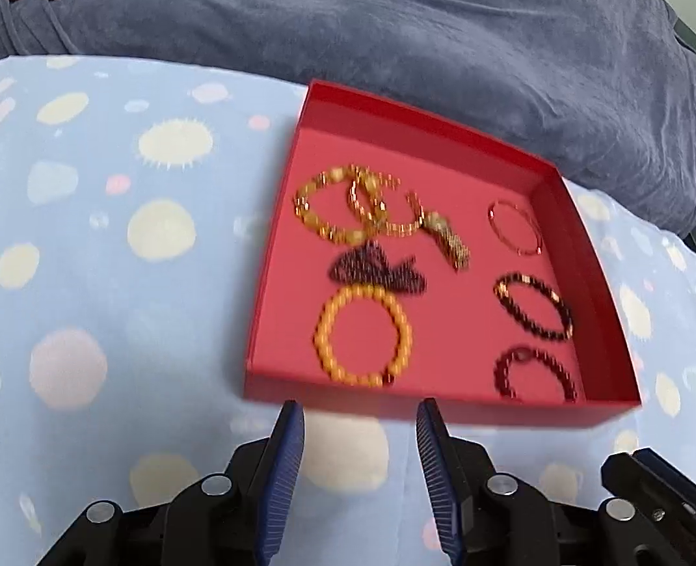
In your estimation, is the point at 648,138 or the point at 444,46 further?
the point at 648,138

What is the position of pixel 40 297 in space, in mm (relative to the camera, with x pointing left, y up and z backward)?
(178, -6, -182)

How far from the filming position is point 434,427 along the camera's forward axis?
10.2 centimetres

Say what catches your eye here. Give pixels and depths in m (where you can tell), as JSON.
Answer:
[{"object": "shallow red cardboard tray", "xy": [420, 390]}, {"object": "blue-grey cover", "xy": [358, 13], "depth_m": 0.685}]

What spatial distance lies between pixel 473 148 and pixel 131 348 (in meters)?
0.308

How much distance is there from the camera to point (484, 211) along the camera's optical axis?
33.4cm

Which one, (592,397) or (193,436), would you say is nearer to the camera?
(193,436)

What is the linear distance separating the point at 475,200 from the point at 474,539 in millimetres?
313

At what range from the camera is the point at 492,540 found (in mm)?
64

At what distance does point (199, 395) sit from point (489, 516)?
0.155 meters

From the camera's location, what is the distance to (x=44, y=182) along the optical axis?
0.225m

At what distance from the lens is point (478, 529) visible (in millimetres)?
67

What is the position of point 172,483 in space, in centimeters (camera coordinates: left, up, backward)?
(8.2, -9.1, -15.6)

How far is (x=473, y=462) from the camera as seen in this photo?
0.285 ft

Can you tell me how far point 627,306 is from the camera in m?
0.329

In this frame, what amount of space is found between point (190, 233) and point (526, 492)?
0.228 meters

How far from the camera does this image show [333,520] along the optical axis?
0.167 meters
